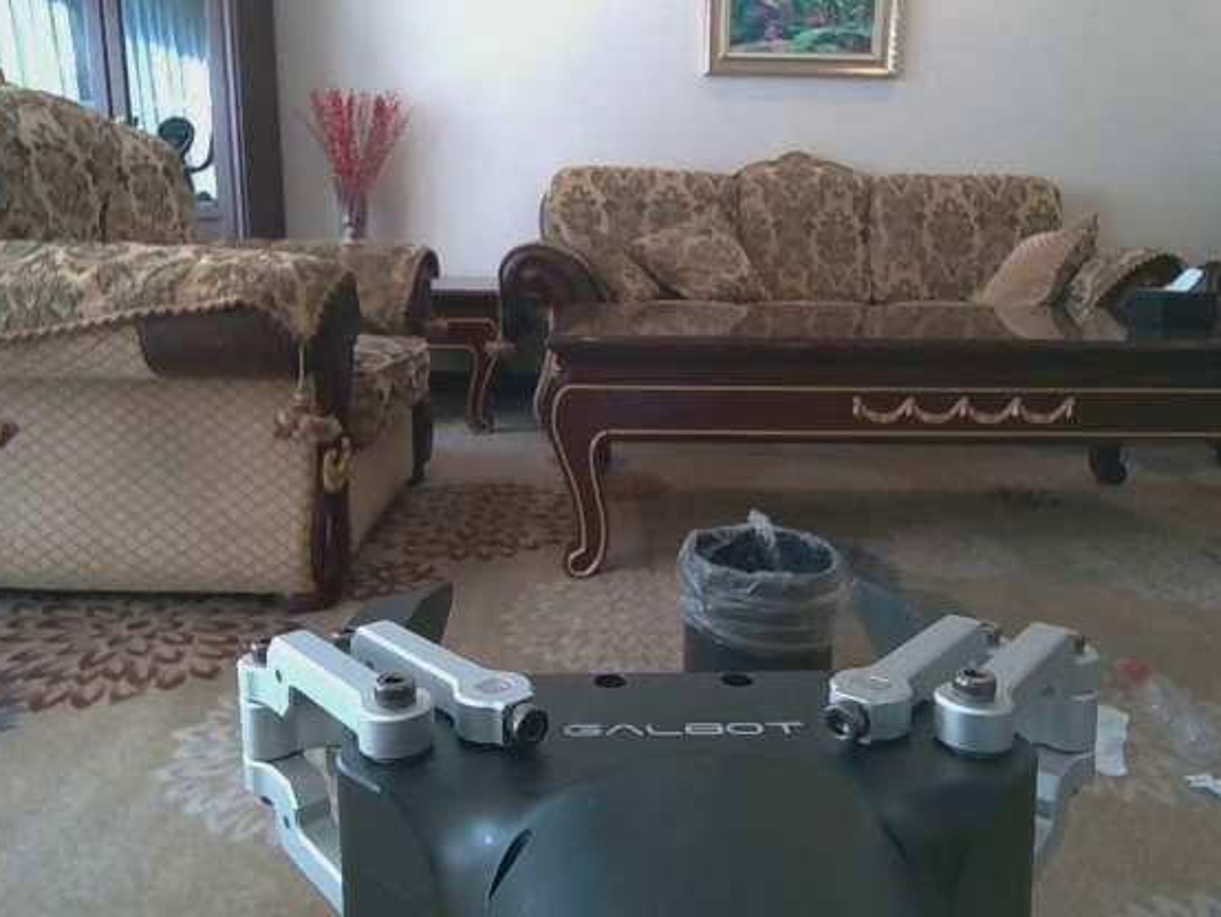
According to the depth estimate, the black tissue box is 1948 mm from the camera.
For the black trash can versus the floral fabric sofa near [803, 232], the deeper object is the floral fabric sofa.
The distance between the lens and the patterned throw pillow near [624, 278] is 3017 mm.
